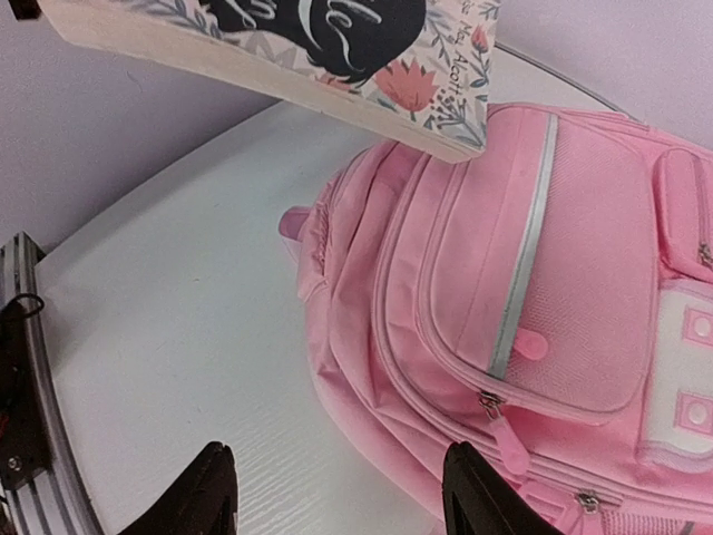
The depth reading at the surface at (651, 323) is 17.3 centimetres.
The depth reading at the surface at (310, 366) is 26.8 centimetres.
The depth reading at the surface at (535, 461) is 16.1 centimetres.
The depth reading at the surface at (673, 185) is 21.0 centimetres.
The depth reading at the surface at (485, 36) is 16.1 centimetres.
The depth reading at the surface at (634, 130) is 24.8 centimetres.
